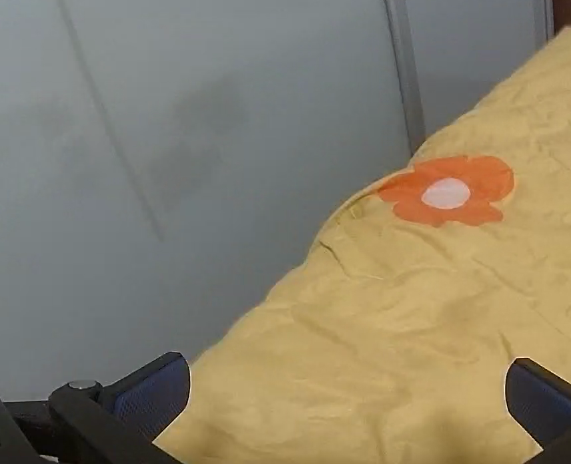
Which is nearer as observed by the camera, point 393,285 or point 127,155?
point 393,285

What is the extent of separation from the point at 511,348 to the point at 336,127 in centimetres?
51.4

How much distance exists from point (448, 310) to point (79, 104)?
39.0 cm

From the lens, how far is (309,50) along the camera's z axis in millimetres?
628

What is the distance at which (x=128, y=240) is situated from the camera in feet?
1.762

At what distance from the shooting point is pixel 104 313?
53.8 cm

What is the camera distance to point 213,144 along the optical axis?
1.889 feet

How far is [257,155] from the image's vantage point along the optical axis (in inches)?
24.51

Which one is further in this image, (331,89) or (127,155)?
(331,89)

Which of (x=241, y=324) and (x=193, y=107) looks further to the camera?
(x=193, y=107)

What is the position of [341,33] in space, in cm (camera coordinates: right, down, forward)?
(7.1, -27.5, 65.2)

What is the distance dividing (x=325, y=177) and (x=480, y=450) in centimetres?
55.0

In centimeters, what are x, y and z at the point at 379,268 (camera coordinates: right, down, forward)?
(5.9, 2.3, 31.4)

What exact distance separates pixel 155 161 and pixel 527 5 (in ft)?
3.478

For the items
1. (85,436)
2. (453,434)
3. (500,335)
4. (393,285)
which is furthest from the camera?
(393,285)

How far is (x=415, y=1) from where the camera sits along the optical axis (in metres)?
0.746

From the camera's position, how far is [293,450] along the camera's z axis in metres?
0.231

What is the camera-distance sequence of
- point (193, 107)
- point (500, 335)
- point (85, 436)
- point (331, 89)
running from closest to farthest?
point (85, 436)
point (500, 335)
point (193, 107)
point (331, 89)

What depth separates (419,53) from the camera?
0.788 metres

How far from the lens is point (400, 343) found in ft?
0.865

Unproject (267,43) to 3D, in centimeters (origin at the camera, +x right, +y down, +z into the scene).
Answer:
(-2.6, -22.9, 58.1)

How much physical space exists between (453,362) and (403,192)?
0.152 m

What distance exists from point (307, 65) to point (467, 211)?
381mm
